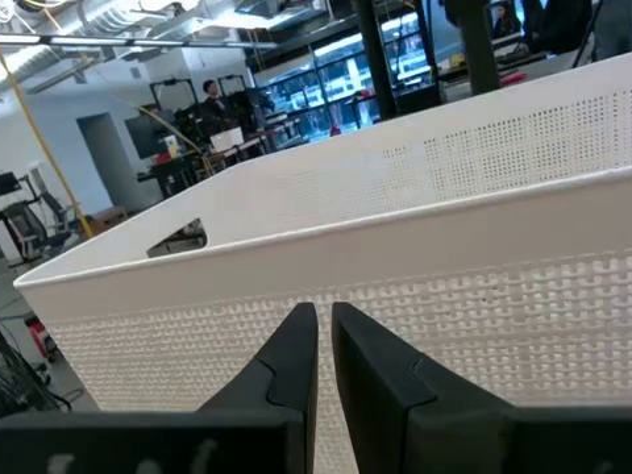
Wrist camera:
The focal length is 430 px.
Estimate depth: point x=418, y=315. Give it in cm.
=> about 14.6 cm
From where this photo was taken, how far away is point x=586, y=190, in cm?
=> about 11.7 cm
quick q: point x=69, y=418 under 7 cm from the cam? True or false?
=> true
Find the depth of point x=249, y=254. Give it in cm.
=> about 15.4 cm
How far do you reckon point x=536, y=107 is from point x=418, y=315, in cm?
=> about 28.9 cm
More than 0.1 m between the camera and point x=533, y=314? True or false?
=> true
